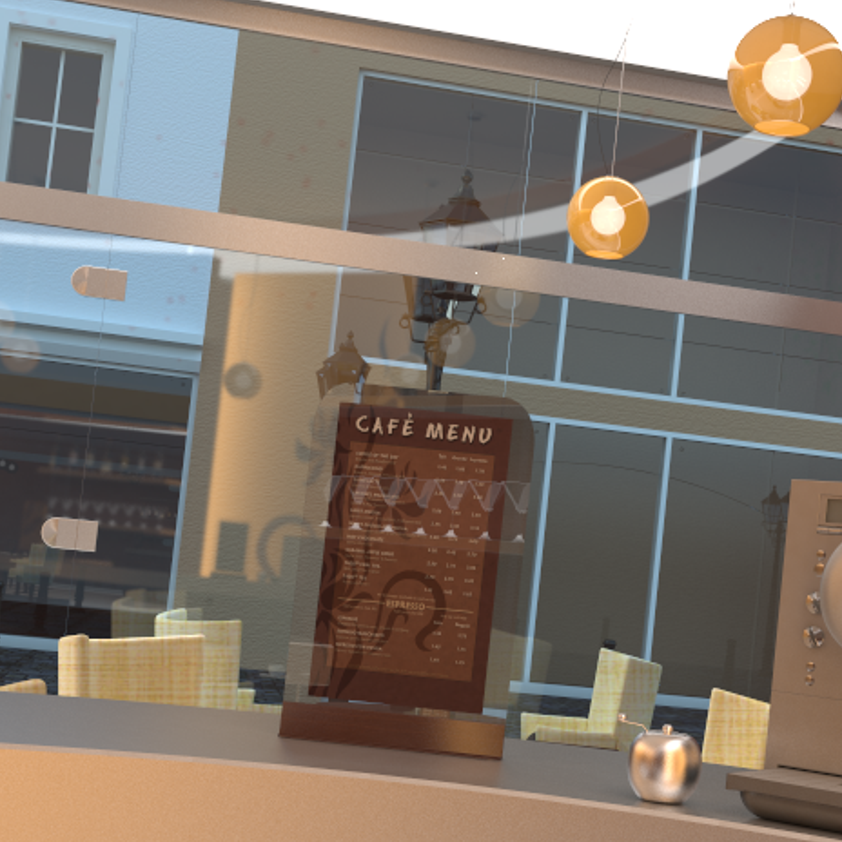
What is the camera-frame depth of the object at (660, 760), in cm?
161.7
